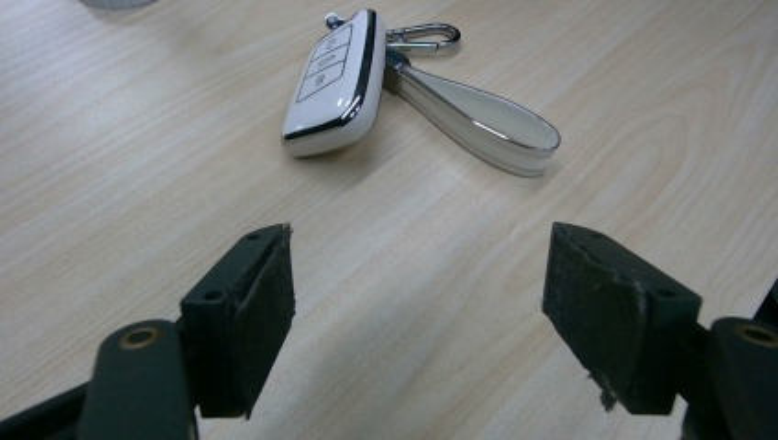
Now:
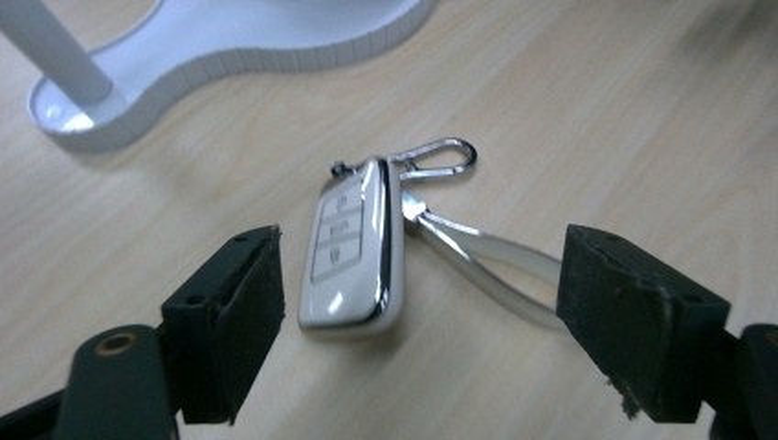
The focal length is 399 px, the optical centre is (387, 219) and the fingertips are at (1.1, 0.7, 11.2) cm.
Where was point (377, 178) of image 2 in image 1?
[365, 21]
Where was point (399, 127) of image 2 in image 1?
[392, 14]
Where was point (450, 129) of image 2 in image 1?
[439, 19]
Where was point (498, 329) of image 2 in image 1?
[462, 168]
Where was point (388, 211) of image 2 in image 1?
[371, 44]
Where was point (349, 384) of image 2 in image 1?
[320, 197]
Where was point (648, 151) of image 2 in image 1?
[619, 51]
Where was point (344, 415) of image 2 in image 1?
[312, 218]
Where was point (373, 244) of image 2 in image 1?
[354, 65]
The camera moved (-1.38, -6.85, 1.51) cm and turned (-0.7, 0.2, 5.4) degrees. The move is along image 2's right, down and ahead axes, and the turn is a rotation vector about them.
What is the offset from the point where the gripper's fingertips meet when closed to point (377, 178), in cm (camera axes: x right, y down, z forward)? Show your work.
In image 1: (365, 21)
Lens distortion: small
Without the rotation = (365, 21) rotated by (0.7, -0.2, -5.4) degrees = (345, 18)
Parallax in y = 18 − 178 = -160 px
Pixels from centre = 18 − 219 = -201 px
Depth = (focal length × move down − pixels from centre × move ahead) / parallax = (399 × (-6.85) − (-201) × 1.51) / (-160) = (-2733.15 − (-303.51)) / (-160) = -2429.64 / (-160) = 15.2 cm
Right of the camera = (x − centre x) × depth / focal length = (377 − 387) × 15.2 / 399 = -0.4 cm
Down from the camera = (y − centre y) × depth / focal length = (178 − 219) × 15.2 / 399 = -1.6 cm
Offset = (right, down, depth) − fingertips = (-0.4, -1.6, 15.2) − (1.1, 0.7, 11.2) = (-1.5, -2.3, 4.0) cm
Between the fingers? no
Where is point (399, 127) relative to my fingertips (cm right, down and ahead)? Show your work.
In image 1: (392, 14)
Lens distortion: small
Without the rotation = (392, 14) rotated by (0.7, -0.2, -5.4) degrees = (371, 8)
Parallax in y = 8 − 127 = -119 px
Pixels from centre = 8 − 219 = -211 px
Depth = (focal length × move down − pixels from centre × move ahead) / parallax = (399 × (-6.85) − (-211) × 1.51) / (-119) = (-2733.15 − (-318.61)) / (-119) = -2414.54 / (-119) = 20.3 cm
Right of the camera = (x − centre x) × depth / focal length = (399 − 387) × 20.3 / 399 = 0.6 cm
Down from the camera = (y − centre y) × depth / focal length = (127 − 219) × 20.3 / 399 = -4.7 cm
Offset = (right, down, depth) − fingertips = (0.6, -4.7, 20.3) − (1.1, 0.7, 11.2) = (-0.5, -5.4, 9.1) cm
Between the fingers? no
